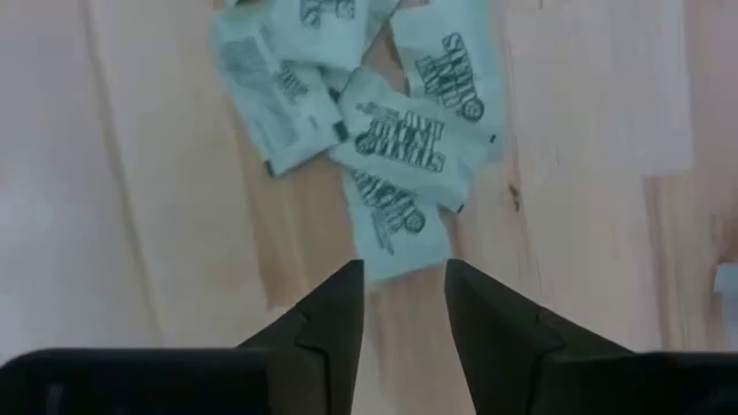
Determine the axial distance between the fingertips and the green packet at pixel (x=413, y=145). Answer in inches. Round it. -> 2 in.
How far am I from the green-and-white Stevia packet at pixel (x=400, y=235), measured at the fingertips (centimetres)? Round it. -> 4 cm.
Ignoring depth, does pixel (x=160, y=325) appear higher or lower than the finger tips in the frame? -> Lower.
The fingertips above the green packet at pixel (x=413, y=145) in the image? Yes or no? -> No.
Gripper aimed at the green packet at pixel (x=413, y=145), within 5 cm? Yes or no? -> Yes.
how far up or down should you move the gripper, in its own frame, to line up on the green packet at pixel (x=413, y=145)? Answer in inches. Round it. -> Up: 1 in.
